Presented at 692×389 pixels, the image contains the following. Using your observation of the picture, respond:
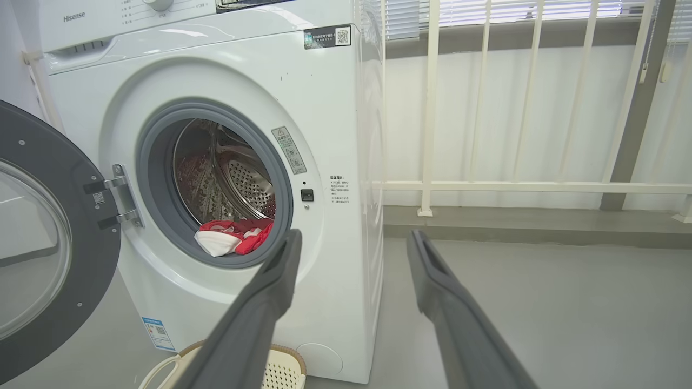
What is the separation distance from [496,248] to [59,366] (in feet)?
4.67

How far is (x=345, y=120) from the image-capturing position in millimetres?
372

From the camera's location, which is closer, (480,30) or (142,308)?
(142,308)

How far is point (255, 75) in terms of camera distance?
1.235 ft

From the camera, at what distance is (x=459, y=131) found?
3.429ft

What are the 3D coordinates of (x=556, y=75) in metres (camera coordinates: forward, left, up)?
(0.881, -0.737, 0.408)

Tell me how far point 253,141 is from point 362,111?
180mm

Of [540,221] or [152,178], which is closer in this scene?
[152,178]

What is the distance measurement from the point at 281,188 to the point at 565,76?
1040mm

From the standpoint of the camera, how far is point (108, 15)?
0.40 metres

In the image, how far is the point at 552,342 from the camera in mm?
625

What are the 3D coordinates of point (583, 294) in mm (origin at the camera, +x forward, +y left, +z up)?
(763, -722, -305)

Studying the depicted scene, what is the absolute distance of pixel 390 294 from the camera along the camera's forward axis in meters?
0.81

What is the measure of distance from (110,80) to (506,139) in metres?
1.18

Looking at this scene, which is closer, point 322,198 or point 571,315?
point 322,198

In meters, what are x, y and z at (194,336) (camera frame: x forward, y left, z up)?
(0.605, 0.346, -0.334)

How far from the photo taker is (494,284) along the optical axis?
84.3 cm

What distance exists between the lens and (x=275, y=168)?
43.5 centimetres

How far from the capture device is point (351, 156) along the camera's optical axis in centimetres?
38.7

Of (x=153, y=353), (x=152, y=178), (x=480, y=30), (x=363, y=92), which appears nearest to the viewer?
(x=363, y=92)

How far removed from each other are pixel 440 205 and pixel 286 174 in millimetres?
940

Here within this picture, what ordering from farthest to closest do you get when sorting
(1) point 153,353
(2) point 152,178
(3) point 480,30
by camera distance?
1. (3) point 480,30
2. (1) point 153,353
3. (2) point 152,178

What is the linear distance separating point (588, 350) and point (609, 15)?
95.8cm
